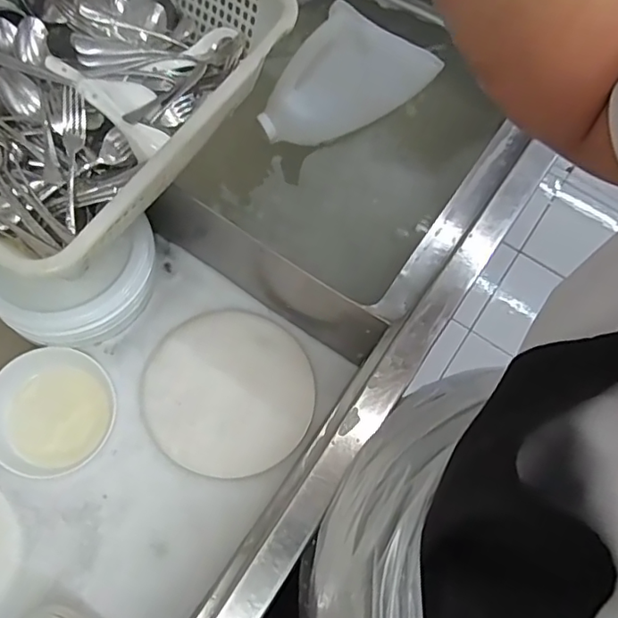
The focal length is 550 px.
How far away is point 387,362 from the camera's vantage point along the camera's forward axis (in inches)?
22.53

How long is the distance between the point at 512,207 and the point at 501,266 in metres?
0.09

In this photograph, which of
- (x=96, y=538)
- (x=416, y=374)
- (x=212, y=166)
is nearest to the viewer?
(x=416, y=374)

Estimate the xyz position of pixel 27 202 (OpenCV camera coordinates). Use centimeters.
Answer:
(-30.4, -11.4, 56.9)

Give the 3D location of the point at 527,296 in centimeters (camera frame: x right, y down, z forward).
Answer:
(20.8, -1.0, 57.0)

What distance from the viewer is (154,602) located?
633 millimetres

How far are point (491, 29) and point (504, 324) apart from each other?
0.948 ft

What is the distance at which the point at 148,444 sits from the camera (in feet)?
2.29

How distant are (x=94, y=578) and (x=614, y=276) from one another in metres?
0.64

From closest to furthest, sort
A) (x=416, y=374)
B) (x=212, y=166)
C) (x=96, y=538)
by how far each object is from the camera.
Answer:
(x=416, y=374) < (x=96, y=538) < (x=212, y=166)

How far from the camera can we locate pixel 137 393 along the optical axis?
716mm

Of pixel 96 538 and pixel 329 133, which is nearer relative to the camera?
pixel 96 538

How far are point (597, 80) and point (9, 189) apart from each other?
539 millimetres

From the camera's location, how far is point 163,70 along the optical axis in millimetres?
649

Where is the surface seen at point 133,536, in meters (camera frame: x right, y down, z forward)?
(-0.221, 0.285, 0.658)

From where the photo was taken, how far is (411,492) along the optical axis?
31.7cm

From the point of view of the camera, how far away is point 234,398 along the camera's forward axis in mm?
716

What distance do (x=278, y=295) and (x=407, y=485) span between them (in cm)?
48.0

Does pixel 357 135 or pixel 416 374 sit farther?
pixel 357 135

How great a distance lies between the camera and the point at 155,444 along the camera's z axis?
0.69 m

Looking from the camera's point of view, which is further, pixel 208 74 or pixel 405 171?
pixel 405 171

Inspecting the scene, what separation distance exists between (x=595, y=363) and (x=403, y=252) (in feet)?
2.06

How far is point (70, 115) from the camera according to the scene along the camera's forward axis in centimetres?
58.8
